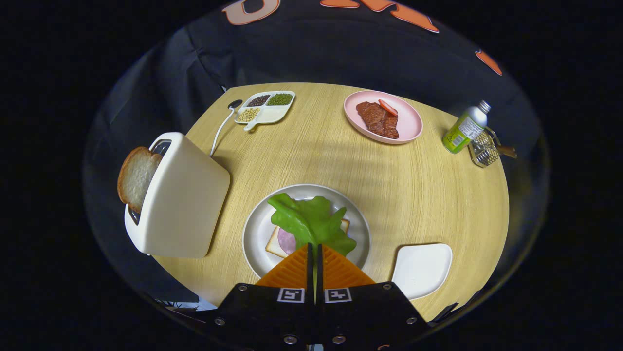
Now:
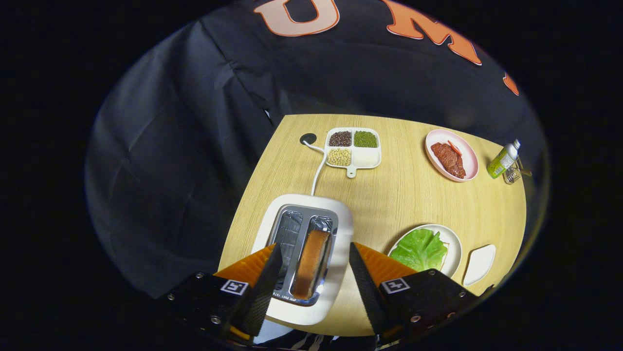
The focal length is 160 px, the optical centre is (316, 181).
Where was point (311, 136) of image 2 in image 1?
[238, 102]
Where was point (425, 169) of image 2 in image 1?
[339, 126]
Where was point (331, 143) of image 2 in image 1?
[248, 105]
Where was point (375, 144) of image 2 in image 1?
[286, 103]
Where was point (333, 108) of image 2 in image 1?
[279, 79]
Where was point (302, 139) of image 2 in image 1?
[231, 105]
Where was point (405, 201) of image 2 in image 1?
[296, 156]
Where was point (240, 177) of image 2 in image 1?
hidden
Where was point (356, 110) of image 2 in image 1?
[298, 80]
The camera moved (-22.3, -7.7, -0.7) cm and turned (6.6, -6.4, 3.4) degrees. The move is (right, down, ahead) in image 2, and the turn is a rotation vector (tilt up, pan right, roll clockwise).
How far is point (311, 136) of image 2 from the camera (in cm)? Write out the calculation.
In image 1: (238, 102)
Lens distortion: too large to triangulate
Depth ~ 52.8 cm
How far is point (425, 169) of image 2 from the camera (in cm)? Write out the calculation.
In image 1: (339, 126)
Lens distortion: too large to triangulate
Depth ~ 37.9 cm
